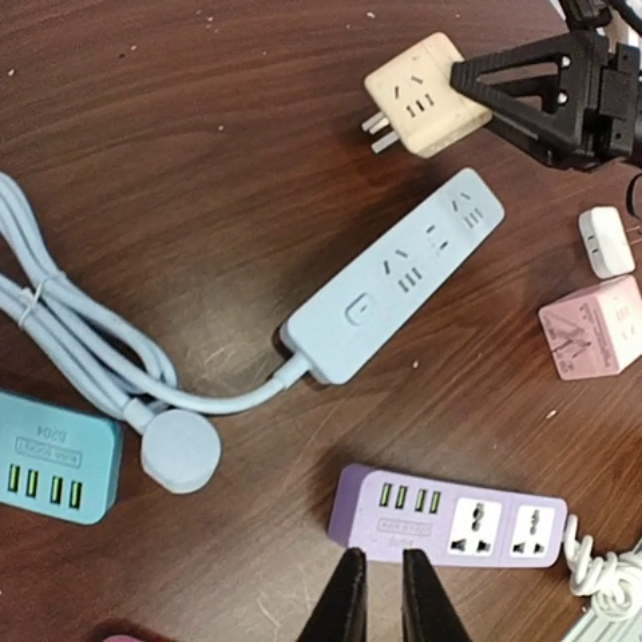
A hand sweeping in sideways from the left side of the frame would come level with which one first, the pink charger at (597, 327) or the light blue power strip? The light blue power strip
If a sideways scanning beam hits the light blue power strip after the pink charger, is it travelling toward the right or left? Left
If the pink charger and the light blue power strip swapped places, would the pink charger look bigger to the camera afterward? Yes
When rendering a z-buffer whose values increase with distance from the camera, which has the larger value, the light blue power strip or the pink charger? The pink charger
